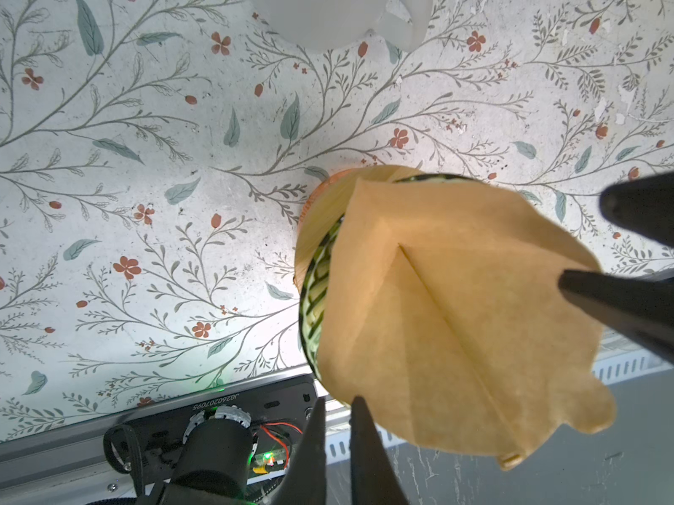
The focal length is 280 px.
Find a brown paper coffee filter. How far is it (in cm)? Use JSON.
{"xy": [454, 335], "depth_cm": 12.7}
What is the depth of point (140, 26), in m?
0.19
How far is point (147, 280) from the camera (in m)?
0.24
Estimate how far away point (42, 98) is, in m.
0.20
